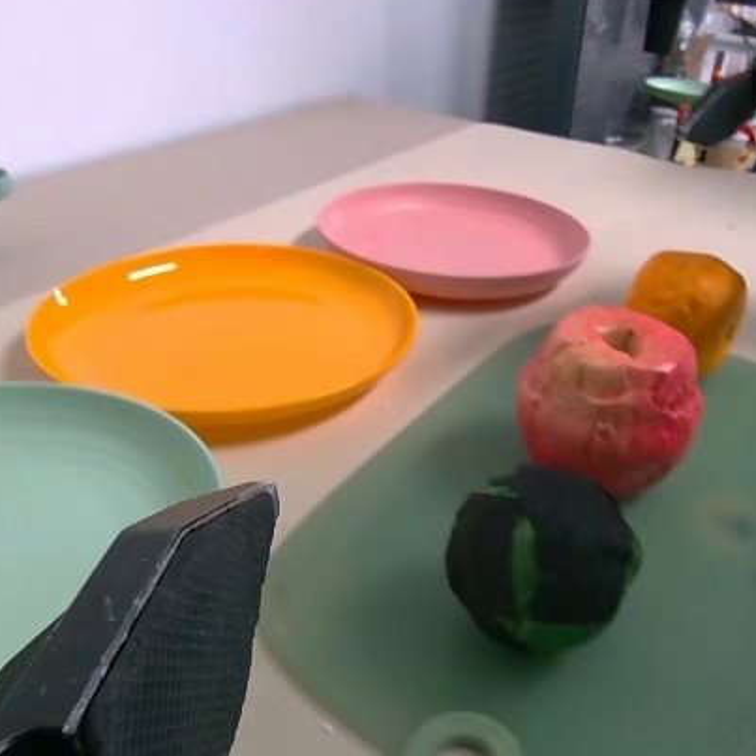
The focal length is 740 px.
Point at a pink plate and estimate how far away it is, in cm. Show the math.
Location: (456, 242)
Edges: (322, 231), (586, 253)
Span in the image = √((586 − 322)² + (253 − 231)²) = 265 px
Real span ≈ 18.3 cm
Depth = focal length × real span / span in the image = 740 × 18.3 / 265 = 51.1 cm
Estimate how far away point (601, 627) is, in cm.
22.2
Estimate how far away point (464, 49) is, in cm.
119.9
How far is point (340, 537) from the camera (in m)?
0.280
